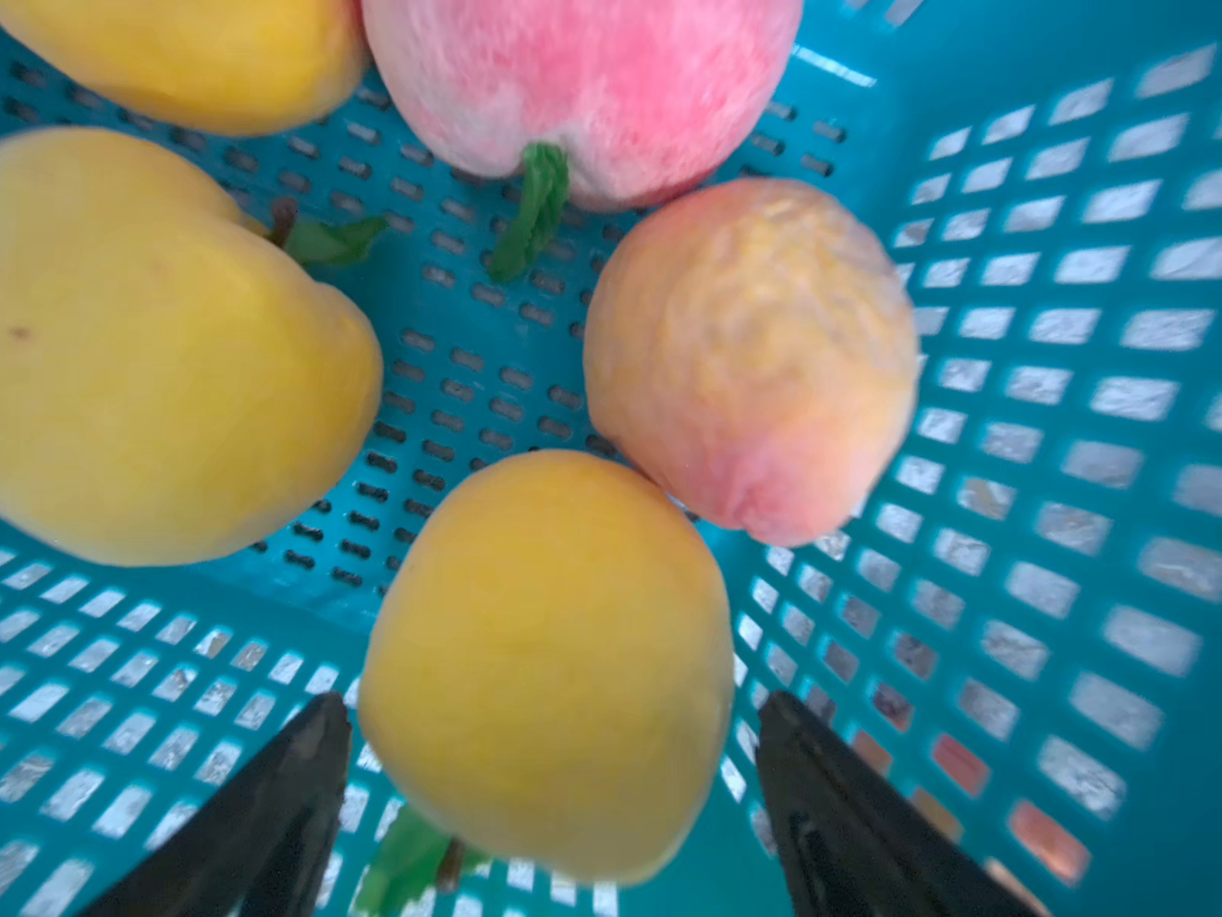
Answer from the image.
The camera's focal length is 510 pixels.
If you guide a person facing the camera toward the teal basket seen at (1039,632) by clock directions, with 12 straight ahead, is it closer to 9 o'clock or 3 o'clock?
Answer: 9 o'clock
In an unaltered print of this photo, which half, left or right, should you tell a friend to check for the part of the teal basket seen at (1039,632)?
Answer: right
